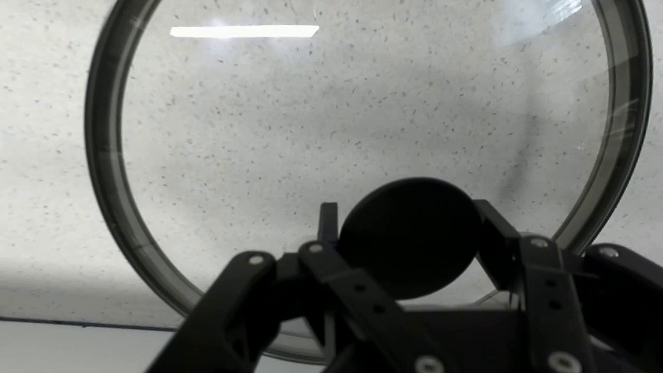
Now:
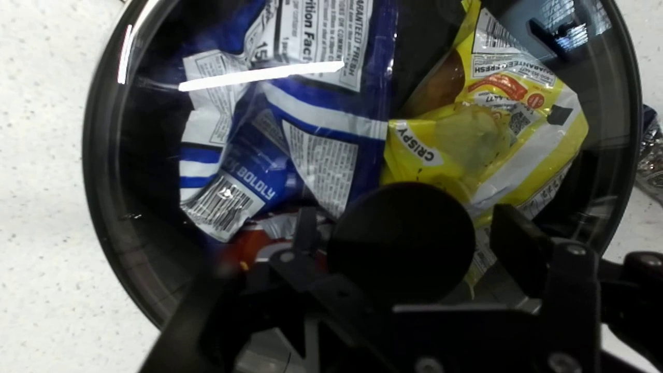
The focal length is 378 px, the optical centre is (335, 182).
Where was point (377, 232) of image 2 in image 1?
moved
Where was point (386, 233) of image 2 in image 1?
moved
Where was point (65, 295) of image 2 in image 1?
out of view
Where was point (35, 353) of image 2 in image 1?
out of view
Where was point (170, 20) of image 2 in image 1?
out of view
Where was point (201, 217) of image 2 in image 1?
out of view
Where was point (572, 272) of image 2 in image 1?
on the gripper
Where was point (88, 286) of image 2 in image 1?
out of view
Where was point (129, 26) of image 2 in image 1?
out of view
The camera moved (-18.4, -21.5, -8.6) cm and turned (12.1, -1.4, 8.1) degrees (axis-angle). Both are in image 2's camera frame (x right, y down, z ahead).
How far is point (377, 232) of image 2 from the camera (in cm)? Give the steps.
In image 1: it moved, so can't triangulate
Depth ≈ 14.5 cm
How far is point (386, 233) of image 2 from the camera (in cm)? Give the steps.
In image 1: it moved, so can't triangulate
Depth ≈ 14.5 cm
